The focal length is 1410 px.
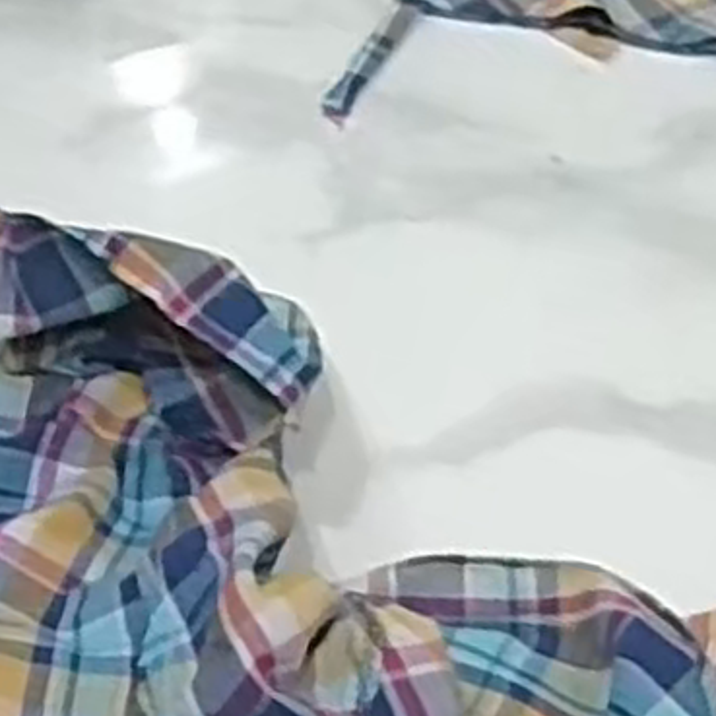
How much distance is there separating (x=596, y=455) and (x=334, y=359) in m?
0.11

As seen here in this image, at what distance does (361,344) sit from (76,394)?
11.8 centimetres

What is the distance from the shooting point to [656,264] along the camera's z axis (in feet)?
2.01

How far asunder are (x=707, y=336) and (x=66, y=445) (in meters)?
0.27

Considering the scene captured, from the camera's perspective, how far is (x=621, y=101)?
2.268 ft

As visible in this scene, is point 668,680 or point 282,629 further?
point 668,680

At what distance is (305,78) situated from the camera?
26.05 inches

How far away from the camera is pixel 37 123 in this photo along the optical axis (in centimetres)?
61.1

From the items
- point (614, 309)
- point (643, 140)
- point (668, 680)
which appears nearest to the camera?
point (668, 680)

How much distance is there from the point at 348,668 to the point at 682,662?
0.364ft

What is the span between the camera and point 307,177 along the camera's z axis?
620 millimetres

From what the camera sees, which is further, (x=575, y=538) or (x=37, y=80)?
(x=37, y=80)

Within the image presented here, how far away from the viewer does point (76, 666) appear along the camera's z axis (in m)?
0.39

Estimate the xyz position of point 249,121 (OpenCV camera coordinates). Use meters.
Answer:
(-0.049, -0.104, 0.636)

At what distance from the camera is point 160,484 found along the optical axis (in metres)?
0.50

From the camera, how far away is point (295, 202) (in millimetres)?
607

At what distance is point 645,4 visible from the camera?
0.71 meters

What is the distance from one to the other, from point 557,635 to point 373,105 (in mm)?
288

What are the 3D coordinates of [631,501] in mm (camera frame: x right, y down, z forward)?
(102, 54, 532)

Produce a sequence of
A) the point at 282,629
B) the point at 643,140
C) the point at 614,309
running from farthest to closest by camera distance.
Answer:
1. the point at 643,140
2. the point at 614,309
3. the point at 282,629

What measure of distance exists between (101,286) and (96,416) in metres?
0.05

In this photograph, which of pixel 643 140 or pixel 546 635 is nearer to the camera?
pixel 546 635

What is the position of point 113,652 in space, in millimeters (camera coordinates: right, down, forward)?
(-71, 86, 401)
